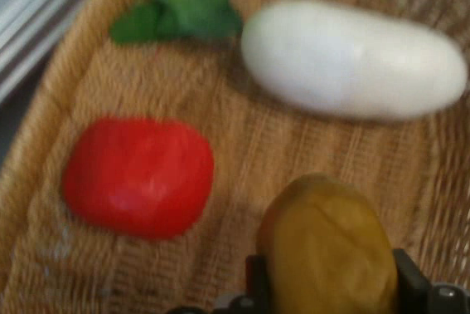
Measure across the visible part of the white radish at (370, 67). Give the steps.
Actual size ≈ 13.0 cm
Edge pixels: (241, 39), (464, 88)
Apparent size = √((464 - 241)² + (88 - 39)²) = 228 px
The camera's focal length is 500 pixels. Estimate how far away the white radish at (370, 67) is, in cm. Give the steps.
Distance from the camera = focal length · actual size / apparent size = 500 · 13.0 / 228 = 28.5 cm
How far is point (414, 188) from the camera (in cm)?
30.1
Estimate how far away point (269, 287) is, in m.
0.165
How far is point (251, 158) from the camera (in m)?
0.303
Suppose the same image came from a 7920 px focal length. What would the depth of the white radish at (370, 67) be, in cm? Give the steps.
Distance from the camera = focal length · actual size / apparent size = 7920 · 13.0 / 228 = 451.6 cm
